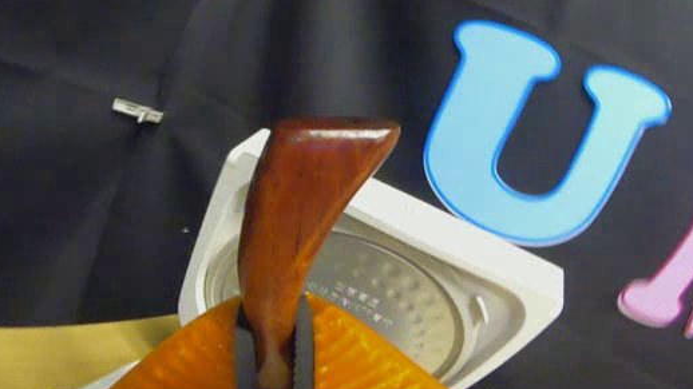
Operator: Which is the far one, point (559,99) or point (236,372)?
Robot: point (559,99)
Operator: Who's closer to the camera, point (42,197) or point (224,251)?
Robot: point (224,251)
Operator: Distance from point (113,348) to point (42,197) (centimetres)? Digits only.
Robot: 55.4
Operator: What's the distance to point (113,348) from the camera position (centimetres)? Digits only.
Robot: 44.9
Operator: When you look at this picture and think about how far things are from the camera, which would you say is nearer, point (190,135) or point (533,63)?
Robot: point (533,63)
